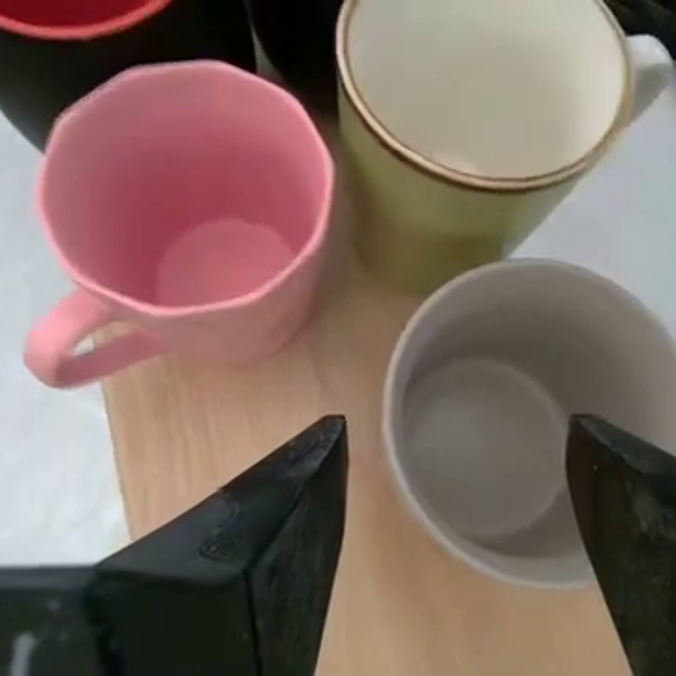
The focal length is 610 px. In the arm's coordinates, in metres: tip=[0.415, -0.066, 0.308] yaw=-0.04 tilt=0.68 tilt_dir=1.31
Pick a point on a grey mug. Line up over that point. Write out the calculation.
Grey mug: at (536, 423)
Where the gripper would land: (369, 504)
Error right in the image ≈ 0.075 m
Error up in the image ≈ 0.036 m
Image right, in the arm's axes = (cos(yaw), sin(yaw)) = (cos(-0.04), sin(-0.04)) = (0.999, -0.040)
Image up, in the arm's axes = (-sin(yaw), cos(yaw)) = (0.040, 0.999)
Move = error right * image right + error up * image up = 0.075 * (0.999, -0.040) + 0.036 * (0.040, 0.999) = (0.076, 0.033) m
Target = tip + move = (0.415, -0.066) + (0.076, 0.033) = (0.491, -0.033) m
Distance to move = sqrt(0.076^2 + 0.033^2) = 0.083 m
Already lined up (within 0.02 m)? 0.083 >= 0.02, so no
